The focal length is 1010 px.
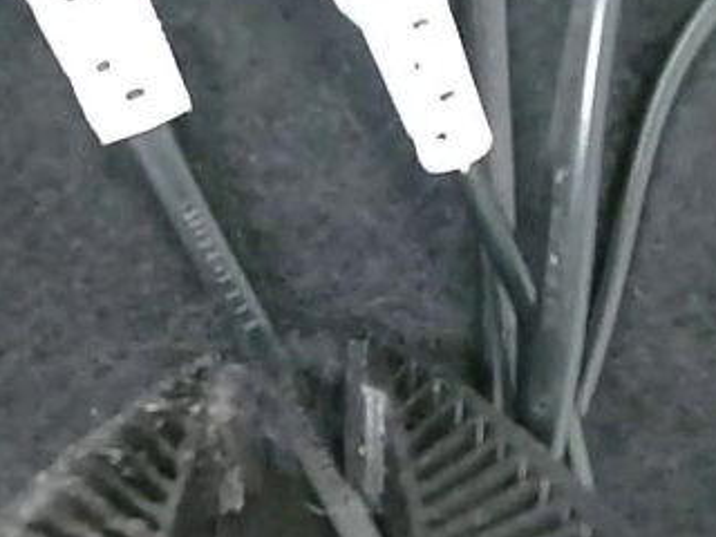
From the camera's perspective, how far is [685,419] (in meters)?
0.128

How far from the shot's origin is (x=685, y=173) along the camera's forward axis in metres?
0.120

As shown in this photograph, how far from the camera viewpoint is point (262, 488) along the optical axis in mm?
124

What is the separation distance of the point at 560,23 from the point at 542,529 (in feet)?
0.182

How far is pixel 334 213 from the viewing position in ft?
0.380

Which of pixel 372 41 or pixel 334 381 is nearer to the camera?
pixel 372 41

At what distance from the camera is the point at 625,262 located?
12.1cm

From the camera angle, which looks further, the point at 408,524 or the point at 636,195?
the point at 636,195

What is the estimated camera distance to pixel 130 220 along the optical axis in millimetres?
113

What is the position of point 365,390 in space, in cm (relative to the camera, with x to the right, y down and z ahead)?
(0.1, 1.4, 11.5)

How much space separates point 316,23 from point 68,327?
1.75 inches

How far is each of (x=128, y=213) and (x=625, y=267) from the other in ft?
0.191

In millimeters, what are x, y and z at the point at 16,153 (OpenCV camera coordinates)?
(-37, -13, 110)

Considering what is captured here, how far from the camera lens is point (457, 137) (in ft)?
0.332

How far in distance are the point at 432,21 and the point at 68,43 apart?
1.39 inches

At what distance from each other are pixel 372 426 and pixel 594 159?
3.8cm

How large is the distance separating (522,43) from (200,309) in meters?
0.047

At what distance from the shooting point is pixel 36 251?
11.3cm

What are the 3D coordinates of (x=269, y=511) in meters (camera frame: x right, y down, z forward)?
(-0.011, 0.030, 0.125)

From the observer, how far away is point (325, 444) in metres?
0.123
